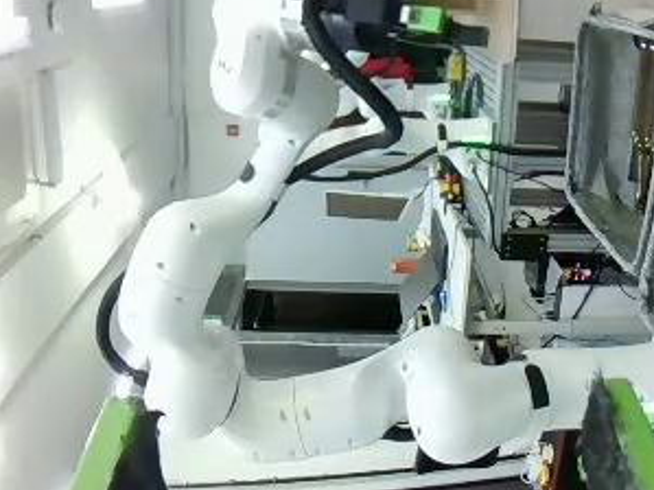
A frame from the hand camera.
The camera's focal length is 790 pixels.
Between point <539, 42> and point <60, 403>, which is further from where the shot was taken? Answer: Point <60, 403> is further.
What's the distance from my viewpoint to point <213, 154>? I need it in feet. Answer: The depth is 17.2 ft.
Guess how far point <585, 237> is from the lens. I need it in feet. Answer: I'd estimate 8.0 ft.
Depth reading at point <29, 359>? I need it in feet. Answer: About 10.3 ft.
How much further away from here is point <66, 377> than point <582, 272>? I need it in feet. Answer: The gap is 3.5 ft.
